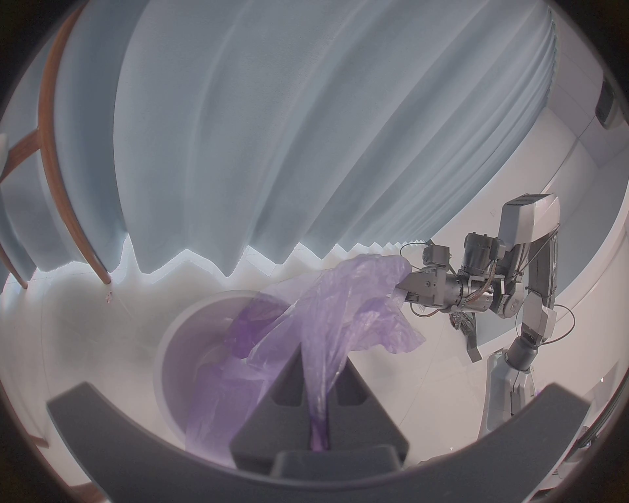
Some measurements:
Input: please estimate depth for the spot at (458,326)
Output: About 104.1 cm from the camera.
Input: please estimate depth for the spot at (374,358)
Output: About 56.4 cm from the camera.
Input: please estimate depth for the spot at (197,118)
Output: About 17.5 cm from the camera.
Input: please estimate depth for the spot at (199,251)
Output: About 40.9 cm from the camera.
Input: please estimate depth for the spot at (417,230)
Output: About 125.8 cm from the camera.
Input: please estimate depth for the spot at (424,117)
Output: About 32.0 cm from the camera.
